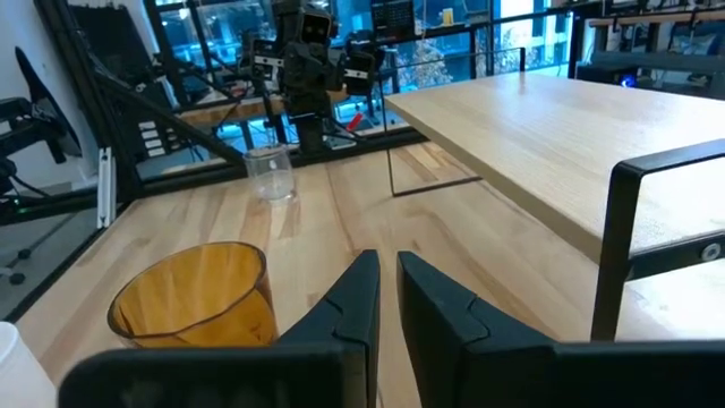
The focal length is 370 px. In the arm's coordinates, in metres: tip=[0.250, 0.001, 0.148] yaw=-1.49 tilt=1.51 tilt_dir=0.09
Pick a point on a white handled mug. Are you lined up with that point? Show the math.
White handled mug: pixel (26, 385)
Spot straight below the gripper: below the picture
Error right in the picture ≈ -0.240 m
Error up in the picture ≈ 0.073 m
Picture right, in the arm's axes = (cos(yaw), sin(yaw)) = (cos(-1.49), sin(-1.49)) = (0.081, -0.997)
Picture up, in the arm's axes = (-sin(yaw), cos(yaw)) = (0.997, 0.081)
Move = error right * picture right + error up * picture up = -0.240 * (0.081, -0.997) + 0.073 * (0.997, 0.081) = (0.053, 0.245) m
Goal = tip + move = (0.250, 0.001) + (0.053, 0.245) = (0.303, 0.246) m
Distance to move = sqrt(0.053^2 + 0.245^2) = 0.251 m
Lined up (within 0.02 m)? 0.251 >= 0.02, so no
